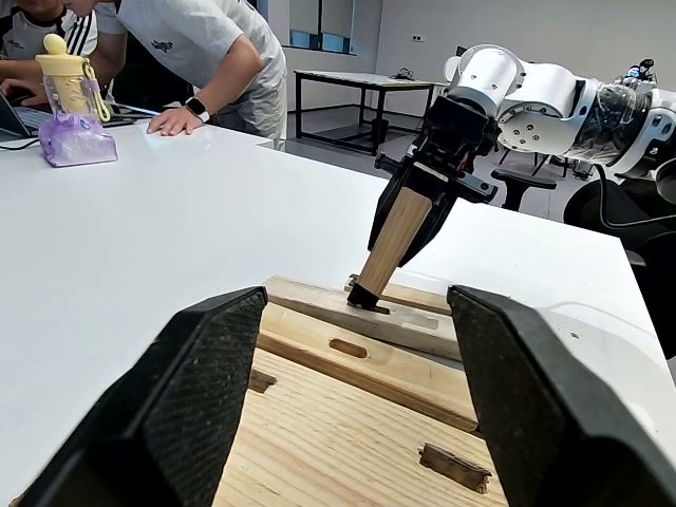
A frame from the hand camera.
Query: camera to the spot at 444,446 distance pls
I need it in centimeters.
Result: 19.1
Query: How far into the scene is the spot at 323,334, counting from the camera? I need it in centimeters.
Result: 25.5
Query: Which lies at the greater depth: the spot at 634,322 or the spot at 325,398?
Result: spot at 634,322
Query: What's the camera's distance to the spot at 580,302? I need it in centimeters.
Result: 37.9
